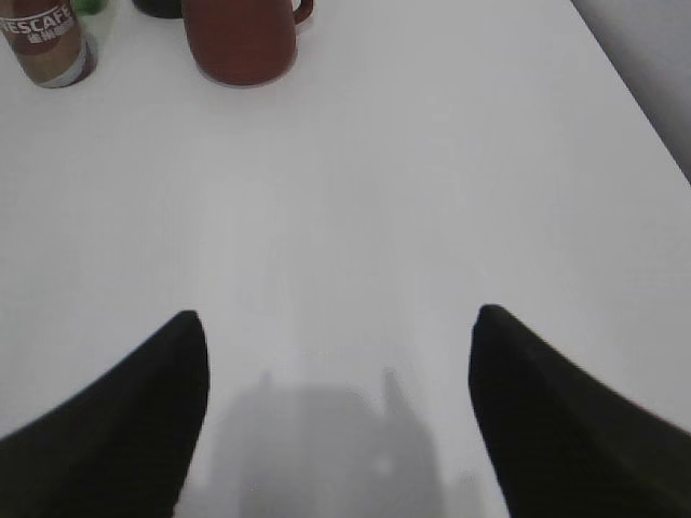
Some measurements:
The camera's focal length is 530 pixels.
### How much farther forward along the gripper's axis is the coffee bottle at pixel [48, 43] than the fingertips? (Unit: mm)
Around 259 mm forward.

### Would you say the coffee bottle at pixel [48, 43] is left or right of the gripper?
Left, as far as I can tell.

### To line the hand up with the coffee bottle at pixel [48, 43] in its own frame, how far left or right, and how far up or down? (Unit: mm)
It's 178 mm left and 47 mm up.

